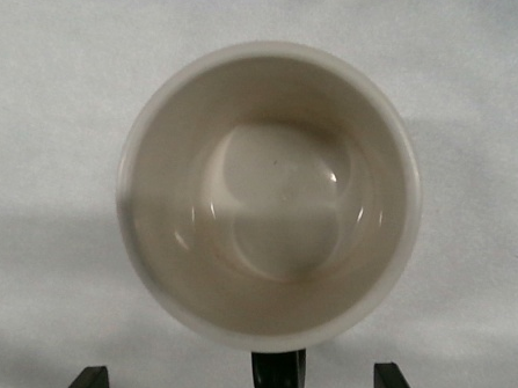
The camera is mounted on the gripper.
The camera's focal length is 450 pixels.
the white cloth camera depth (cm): 23
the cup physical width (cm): 10
